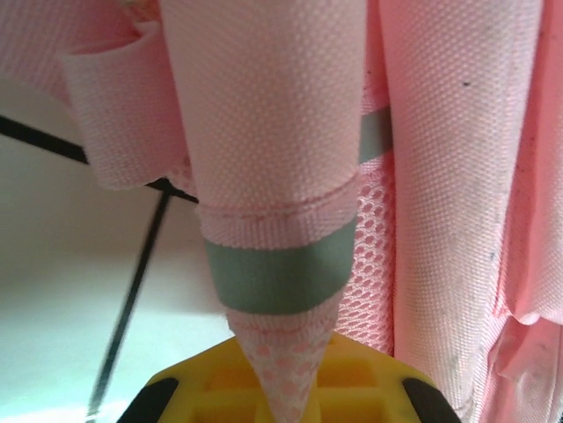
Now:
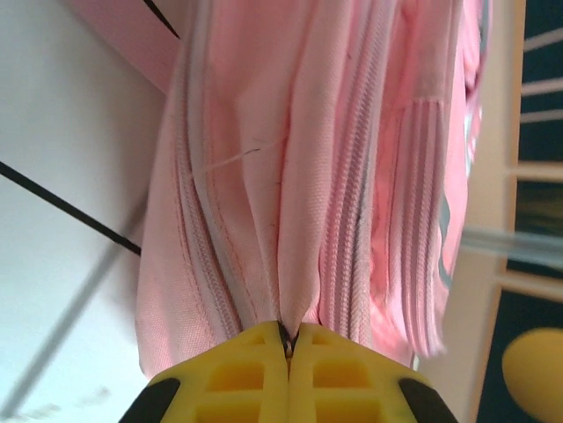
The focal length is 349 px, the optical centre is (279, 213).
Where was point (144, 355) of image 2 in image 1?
out of view
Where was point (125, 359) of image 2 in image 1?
out of view
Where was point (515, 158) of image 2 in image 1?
out of view
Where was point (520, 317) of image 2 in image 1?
out of view
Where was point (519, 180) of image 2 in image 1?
out of view
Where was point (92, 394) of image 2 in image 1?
out of view
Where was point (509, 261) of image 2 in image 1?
out of view
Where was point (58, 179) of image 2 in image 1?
out of view
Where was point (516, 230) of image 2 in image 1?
out of view
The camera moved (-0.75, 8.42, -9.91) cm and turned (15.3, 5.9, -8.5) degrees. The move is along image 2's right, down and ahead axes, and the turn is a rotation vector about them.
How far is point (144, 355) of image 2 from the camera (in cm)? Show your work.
In image 1: out of view, so can't triangulate
Estimated depth ≈ 16.0 cm
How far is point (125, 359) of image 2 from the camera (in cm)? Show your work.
In image 1: out of view, so can't triangulate
Estimated depth ≈ 18.0 cm
